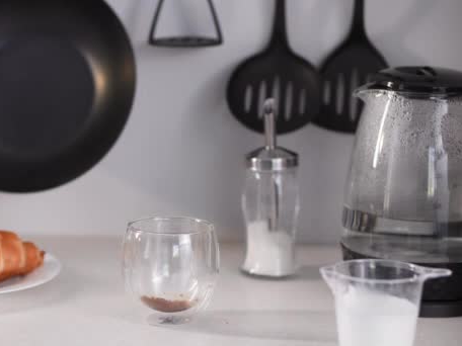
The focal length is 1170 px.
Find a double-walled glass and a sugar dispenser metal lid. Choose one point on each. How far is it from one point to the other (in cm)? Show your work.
Double-walled glass: at (170, 266), depth: about 96.6 cm
Sugar dispenser metal lid: at (271, 148), depth: about 113.7 cm
Offset in the image plane: about 14.0 cm
Depth offset = 113.7 - 96.6 = 17.1 cm
Straight-line distance = sqrt(offset in the image plane^2 + depth offset^2) = sqrt(14.0^2 + 17.1^2) = 22.1 cm
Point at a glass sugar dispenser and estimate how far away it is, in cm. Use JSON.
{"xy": [272, 204], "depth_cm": 114.8}
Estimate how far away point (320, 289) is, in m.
1.095
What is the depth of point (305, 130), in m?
1.260
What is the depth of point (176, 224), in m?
1.024
